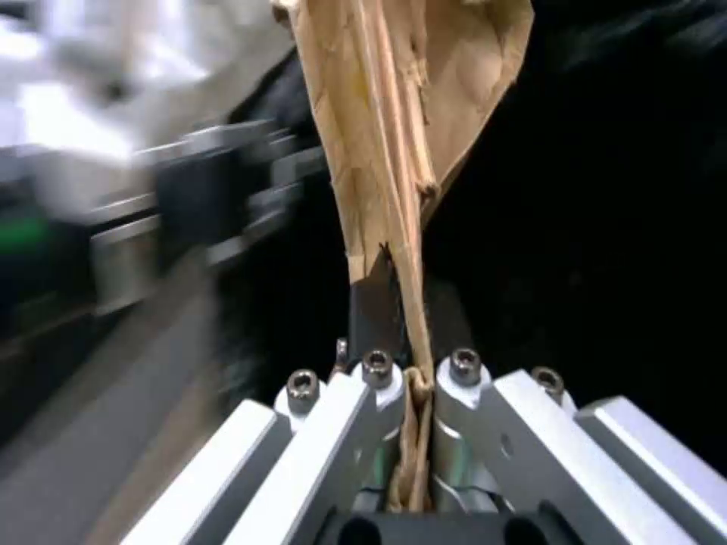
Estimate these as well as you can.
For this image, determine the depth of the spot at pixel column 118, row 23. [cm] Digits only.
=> 38.7
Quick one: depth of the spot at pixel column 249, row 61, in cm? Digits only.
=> 51.2
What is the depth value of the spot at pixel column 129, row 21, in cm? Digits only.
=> 39.3
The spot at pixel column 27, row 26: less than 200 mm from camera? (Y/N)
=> N
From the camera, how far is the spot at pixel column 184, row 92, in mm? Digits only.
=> 446
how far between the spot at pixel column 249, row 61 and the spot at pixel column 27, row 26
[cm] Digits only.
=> 23.3
